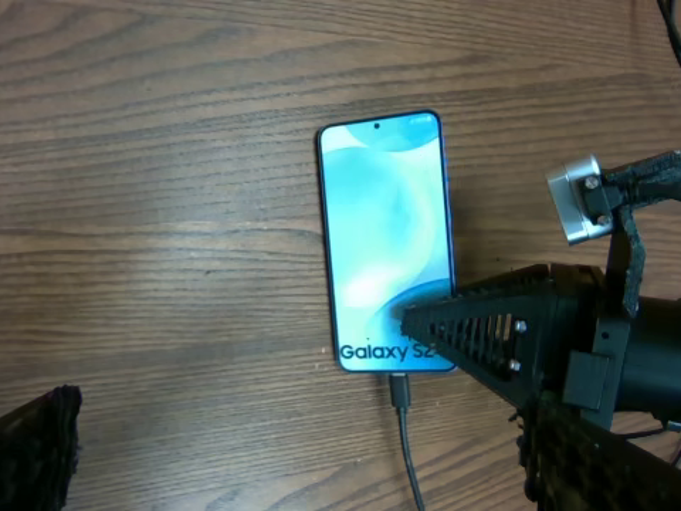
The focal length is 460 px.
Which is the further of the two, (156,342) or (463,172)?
(463,172)

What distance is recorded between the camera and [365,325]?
29.5cm

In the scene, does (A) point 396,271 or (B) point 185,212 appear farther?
(A) point 396,271

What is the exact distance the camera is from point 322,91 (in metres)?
0.30

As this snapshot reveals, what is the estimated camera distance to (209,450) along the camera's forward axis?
27.0 cm

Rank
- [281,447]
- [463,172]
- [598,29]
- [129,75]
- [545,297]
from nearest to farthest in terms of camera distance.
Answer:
[545,297], [129,75], [281,447], [463,172], [598,29]

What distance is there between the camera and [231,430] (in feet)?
0.90

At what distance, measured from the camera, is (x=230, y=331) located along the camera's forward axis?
275 millimetres

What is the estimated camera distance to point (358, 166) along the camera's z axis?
29.5cm

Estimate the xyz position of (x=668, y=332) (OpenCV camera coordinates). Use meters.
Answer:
(0.149, 0.035, 0.220)

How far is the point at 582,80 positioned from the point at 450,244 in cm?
20.5

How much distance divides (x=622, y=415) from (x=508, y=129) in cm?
26.2

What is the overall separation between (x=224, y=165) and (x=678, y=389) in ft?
0.84

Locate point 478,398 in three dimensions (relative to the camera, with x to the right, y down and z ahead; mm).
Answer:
(102, 105, 348)

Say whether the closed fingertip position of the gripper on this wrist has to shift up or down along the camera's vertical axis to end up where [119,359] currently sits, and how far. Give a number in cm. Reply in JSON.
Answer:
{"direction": "down", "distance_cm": 2.5}

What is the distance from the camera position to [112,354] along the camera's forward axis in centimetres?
24.9

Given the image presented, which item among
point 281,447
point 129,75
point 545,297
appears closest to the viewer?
point 545,297

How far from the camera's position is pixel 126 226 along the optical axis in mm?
251

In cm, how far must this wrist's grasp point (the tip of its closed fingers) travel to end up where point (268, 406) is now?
20.2

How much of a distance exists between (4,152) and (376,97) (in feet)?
0.73

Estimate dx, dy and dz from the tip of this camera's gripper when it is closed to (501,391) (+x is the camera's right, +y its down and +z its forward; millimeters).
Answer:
(90, 35, 146)

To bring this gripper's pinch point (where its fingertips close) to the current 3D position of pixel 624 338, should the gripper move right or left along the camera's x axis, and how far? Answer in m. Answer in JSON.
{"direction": "right", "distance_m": 0.128}

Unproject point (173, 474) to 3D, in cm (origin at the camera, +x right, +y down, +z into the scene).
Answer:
(-9.8, 12.9, 26.2)

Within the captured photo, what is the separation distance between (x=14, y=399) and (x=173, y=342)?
0.09 m

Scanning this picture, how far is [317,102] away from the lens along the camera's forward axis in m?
0.30

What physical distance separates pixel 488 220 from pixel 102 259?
0.867ft

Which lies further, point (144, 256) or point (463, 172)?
point (463, 172)
